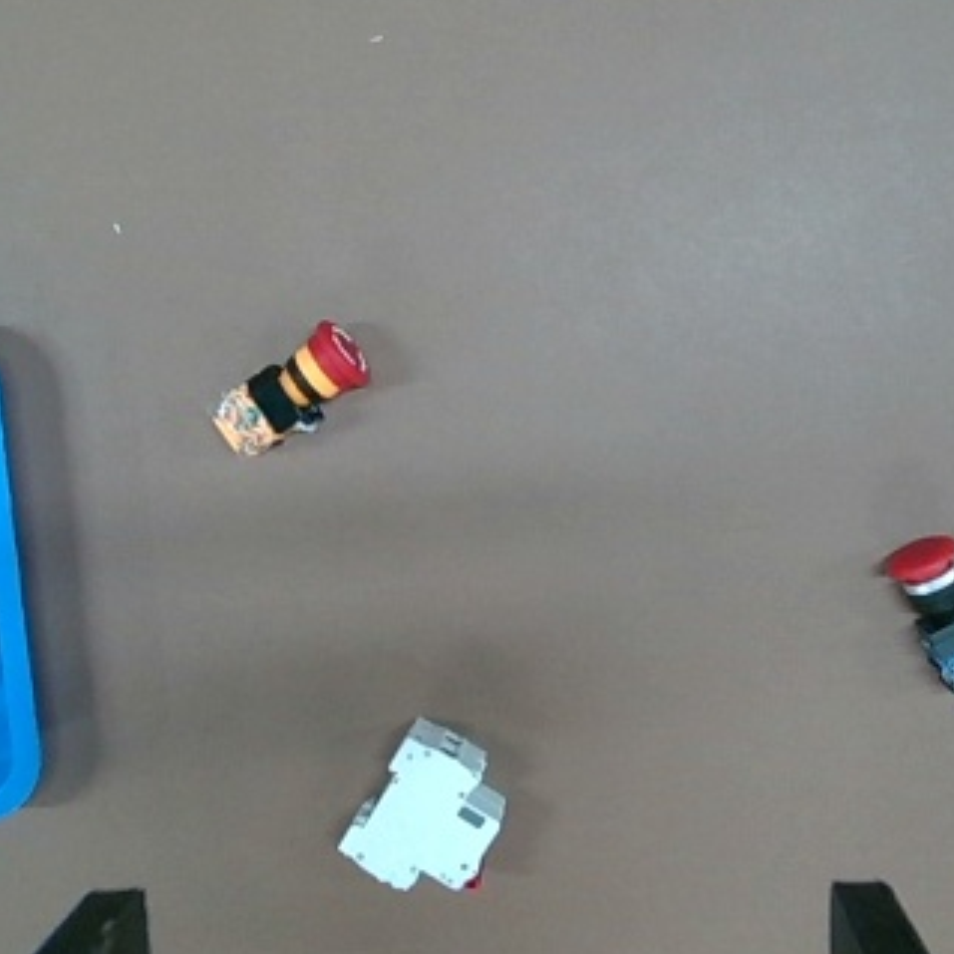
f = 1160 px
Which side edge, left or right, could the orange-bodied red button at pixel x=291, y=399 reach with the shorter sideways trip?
left
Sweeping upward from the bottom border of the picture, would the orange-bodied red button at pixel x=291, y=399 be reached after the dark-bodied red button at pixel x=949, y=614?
yes
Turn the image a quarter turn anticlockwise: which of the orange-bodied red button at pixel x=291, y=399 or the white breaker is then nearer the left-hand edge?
the orange-bodied red button
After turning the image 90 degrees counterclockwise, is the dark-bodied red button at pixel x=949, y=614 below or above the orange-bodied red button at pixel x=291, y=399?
above
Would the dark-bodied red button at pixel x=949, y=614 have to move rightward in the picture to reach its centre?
no
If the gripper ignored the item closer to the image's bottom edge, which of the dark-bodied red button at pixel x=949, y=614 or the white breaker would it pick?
the dark-bodied red button
